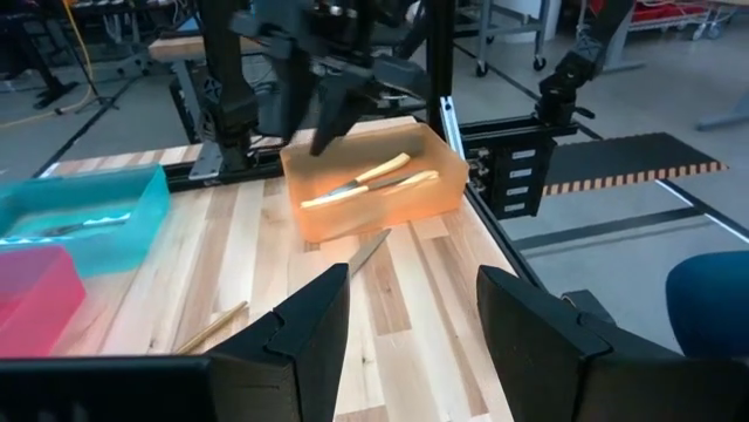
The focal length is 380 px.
### Tell me whether the jaws would still fall short of the wooden stick located at (212, 327) once pushed 10cm along their axis. Reply YES or NO.
YES

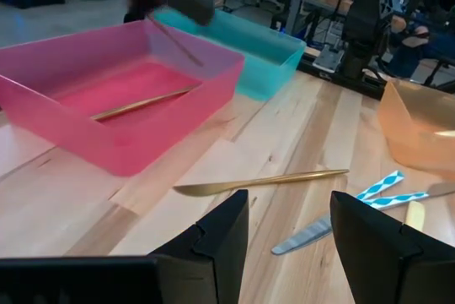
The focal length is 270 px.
### Tell me whether the jaws would still fall short of the slim metal utensil located at (205, 189) once pushed 8cm along their axis. Reply YES or NO.
YES

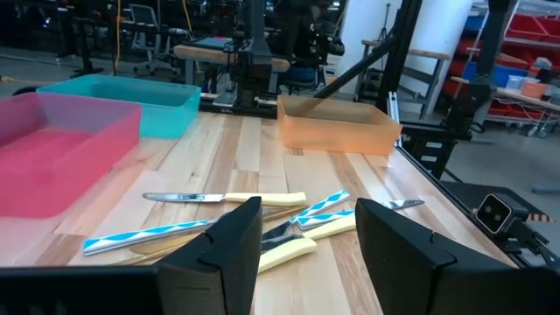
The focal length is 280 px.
### Tell me whether the jaws would still fall short of the blade located at (173, 197) once pushed 10cm along their axis. Reply YES or NO.
YES

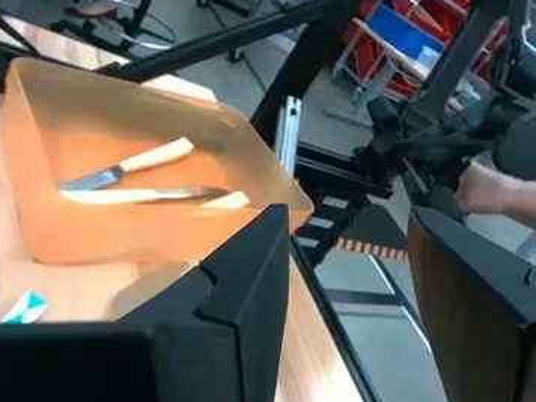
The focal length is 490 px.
### Tell me whether the jaws would still fall short of the orange plastic tray located at (83, 119) once pushed 20cm along their axis. Reply YES or NO.
YES

